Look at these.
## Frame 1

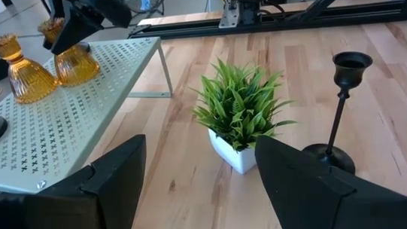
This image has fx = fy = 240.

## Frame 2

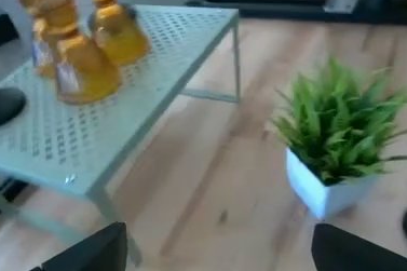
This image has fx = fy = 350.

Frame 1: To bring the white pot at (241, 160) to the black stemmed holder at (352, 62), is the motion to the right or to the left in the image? Right
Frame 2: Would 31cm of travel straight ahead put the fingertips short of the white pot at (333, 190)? No
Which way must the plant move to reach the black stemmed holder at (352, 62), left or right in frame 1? Right
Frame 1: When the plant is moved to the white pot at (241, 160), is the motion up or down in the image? Down
